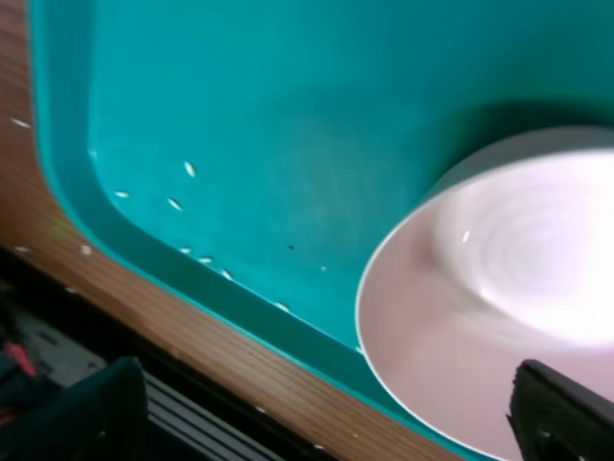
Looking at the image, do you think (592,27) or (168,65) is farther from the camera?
(168,65)

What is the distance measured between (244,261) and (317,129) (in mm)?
84

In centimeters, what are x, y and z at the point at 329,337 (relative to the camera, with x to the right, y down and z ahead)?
(1.2, 5.6, 21.9)

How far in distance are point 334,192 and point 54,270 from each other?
0.225m

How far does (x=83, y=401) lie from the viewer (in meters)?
0.074

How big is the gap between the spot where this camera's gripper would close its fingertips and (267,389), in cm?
19.2

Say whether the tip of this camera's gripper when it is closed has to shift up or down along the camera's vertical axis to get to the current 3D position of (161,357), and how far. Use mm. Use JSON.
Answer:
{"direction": "down", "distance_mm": 54}

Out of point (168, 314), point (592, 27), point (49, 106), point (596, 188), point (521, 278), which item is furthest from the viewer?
point (168, 314)

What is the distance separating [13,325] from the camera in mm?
294

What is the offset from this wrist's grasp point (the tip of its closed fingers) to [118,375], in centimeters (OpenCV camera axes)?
(-4.3, -0.5, -0.9)

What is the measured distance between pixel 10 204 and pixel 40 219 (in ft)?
0.075

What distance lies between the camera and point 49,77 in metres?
0.180

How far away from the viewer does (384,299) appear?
0.506 feet

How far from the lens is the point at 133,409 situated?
91mm

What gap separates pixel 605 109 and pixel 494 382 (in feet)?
0.366

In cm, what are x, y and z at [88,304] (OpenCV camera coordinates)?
(-15.3, 5.2, 29.8)

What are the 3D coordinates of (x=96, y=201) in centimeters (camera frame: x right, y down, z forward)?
(-11.0, -1.5, 22.3)

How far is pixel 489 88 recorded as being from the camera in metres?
0.129

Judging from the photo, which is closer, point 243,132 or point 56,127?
point 243,132

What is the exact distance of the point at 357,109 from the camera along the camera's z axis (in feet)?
0.489

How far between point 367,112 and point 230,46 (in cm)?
5.7

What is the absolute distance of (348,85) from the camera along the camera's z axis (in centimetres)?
14.6

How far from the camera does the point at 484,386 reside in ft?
0.549

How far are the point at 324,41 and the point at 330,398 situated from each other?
198 millimetres

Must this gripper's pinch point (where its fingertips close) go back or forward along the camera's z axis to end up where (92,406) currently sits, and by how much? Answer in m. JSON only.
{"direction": "back", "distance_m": 0.018}

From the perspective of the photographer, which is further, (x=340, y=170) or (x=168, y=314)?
(x=168, y=314)

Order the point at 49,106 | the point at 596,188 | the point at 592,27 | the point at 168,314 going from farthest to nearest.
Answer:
1. the point at 168,314
2. the point at 49,106
3. the point at 596,188
4. the point at 592,27
